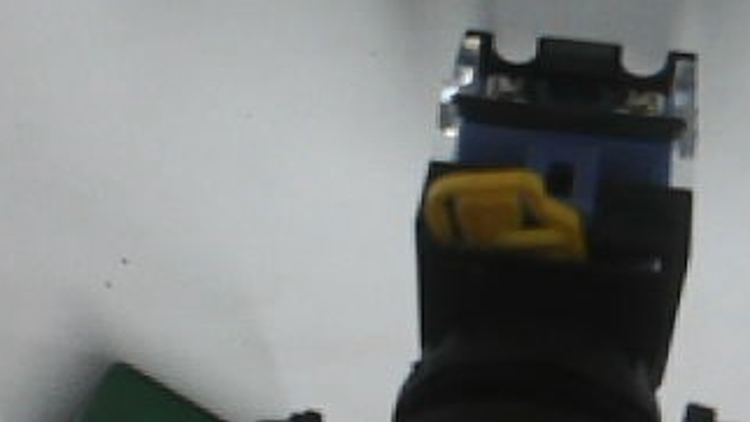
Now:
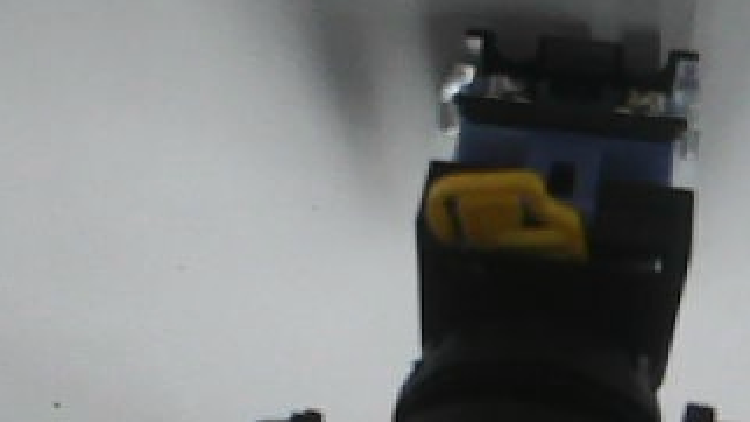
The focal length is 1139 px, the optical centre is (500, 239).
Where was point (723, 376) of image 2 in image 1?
[746, 235]
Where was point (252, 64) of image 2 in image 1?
out of view
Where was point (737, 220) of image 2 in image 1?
out of view
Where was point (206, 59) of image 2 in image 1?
out of view
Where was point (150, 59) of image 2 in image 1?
out of view
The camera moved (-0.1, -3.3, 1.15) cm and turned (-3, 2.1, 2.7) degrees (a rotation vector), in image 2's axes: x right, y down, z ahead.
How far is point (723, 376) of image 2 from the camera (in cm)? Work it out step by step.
Same point in image 1: (746, 235)
Lens distortion: small
Corrected for the turn = (746, 235) rotated by (3, -2.1, -2.7) degrees = (701, 165)
Shift in y = 165 - 376 = -211 px
Pixels from centre = 165 - 239 = -74 px
Depth = (focal length * move down - pixels from centre * move ahead) / shift = (1139 * (-3.3) - (-74) * 1.15) / (-211) = (-3758.7 - (-85.1)) / (-211) = -3673.6 / (-211) = 17.4 cm
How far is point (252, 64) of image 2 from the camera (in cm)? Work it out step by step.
Same point in image 1: out of view, so can't triangulate
Estimated depth ~ 15.2 cm
